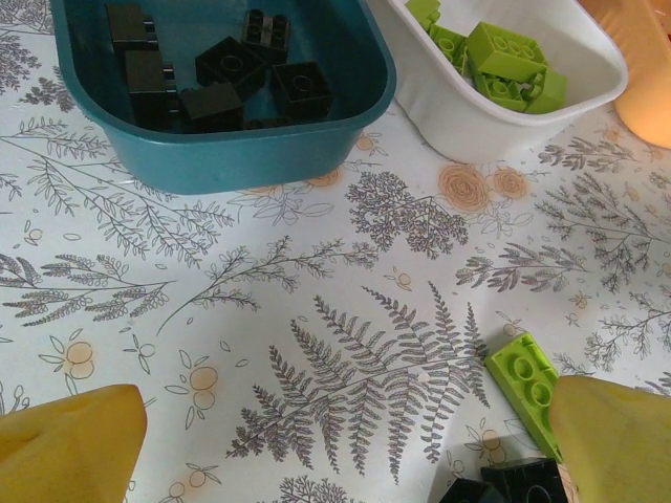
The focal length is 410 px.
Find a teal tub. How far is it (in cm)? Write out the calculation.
Pixel: (241, 168)
Edge pixels: (72, 97), (392, 97)
Size in pixels = 392 - 72 = 320 px
Actual size: about 14.9 cm
Distance from the camera = focal length * actual size / size in pixels = 410 * 14.9 / 320 = 19.1 cm
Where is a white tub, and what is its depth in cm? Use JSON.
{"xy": [493, 131], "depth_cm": 25.5}
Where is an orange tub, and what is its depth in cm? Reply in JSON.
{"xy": [645, 73], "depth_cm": 34.3}
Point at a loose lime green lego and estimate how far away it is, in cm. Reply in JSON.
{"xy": [524, 377], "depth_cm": 23.2}
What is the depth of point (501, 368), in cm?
22.6
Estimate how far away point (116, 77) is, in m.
0.249
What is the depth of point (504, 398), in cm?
23.2
